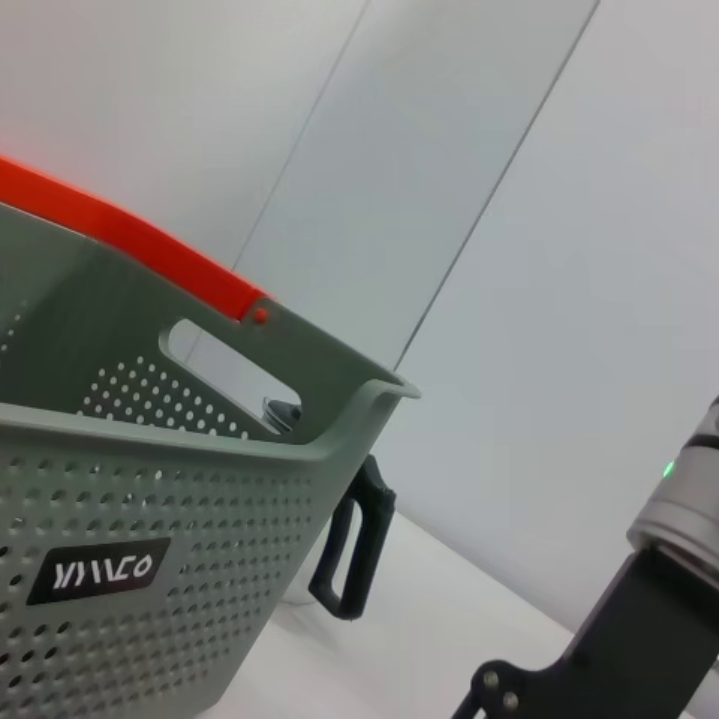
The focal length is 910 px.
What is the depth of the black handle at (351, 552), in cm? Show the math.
True size ≈ 9.6 cm
Opposite edges: (331, 612), (378, 472)
Apparent size = √((378 − 331)² + (612 − 472)²) = 148 px
Distance = focal length × true size ÷ apparent size = 910 × 9.6 ÷ 148 = 59.0 cm
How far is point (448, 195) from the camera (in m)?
0.902
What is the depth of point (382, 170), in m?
0.792
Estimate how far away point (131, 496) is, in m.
0.302
